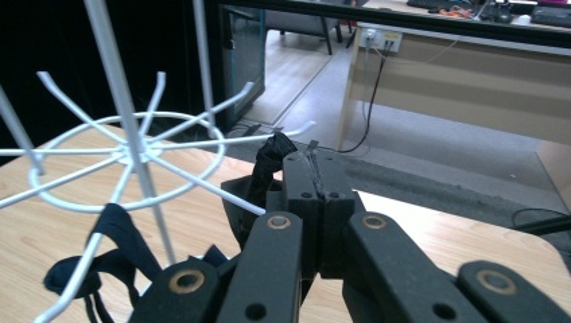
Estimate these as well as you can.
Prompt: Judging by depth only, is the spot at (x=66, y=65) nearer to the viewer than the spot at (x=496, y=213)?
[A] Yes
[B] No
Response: A

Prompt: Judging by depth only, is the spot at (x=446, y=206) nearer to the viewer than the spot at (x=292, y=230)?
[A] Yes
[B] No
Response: B

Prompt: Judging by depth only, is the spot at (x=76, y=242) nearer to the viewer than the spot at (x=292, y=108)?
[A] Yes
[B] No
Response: A

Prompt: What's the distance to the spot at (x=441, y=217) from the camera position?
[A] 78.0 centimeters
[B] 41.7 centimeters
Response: B

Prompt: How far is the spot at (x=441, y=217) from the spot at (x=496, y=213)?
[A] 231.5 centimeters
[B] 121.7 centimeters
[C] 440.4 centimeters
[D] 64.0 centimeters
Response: B

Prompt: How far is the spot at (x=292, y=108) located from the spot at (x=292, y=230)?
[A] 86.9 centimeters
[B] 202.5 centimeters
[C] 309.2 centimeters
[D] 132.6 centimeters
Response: B

